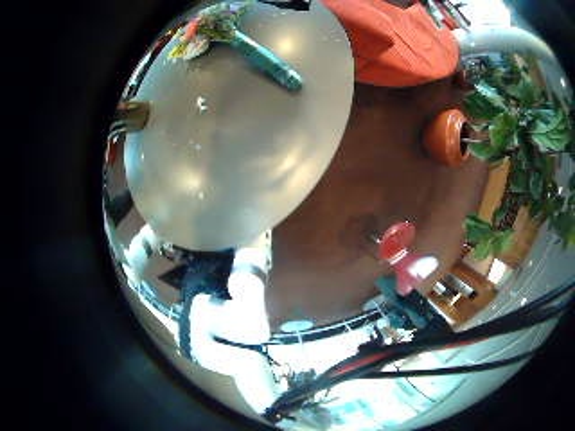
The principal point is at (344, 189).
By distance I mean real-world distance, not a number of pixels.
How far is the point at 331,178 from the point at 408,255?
1092mm

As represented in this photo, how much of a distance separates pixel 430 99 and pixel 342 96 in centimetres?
175.5

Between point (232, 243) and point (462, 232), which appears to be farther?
point (462, 232)

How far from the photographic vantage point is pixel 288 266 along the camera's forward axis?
124.8 centimetres

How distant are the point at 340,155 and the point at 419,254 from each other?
2513 mm

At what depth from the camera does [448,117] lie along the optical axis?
1.00m

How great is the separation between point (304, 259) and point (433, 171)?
2.03m

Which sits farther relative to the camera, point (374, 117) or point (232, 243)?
point (374, 117)

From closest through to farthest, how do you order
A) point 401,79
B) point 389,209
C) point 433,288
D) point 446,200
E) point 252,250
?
point 252,250
point 401,79
point 389,209
point 446,200
point 433,288

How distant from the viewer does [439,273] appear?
382.4cm

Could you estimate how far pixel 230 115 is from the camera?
0.715 ft

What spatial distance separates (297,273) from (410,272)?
118.1 centimetres

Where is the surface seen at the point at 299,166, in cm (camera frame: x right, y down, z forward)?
(-11.3, -5.8, 31.8)

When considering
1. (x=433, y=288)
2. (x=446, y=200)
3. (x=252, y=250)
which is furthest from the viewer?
(x=433, y=288)

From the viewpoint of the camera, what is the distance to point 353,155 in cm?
117.6

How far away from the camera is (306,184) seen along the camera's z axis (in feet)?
1.11

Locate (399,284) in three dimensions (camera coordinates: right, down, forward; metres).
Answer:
(0.465, 0.806, 0.947)

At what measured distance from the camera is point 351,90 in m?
0.31

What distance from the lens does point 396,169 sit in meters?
1.42

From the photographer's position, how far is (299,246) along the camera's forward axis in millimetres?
1232

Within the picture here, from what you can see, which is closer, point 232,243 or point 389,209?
point 232,243

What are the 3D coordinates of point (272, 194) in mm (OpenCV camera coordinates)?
(-181, 12, 310)

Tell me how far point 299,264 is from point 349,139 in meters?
1.37
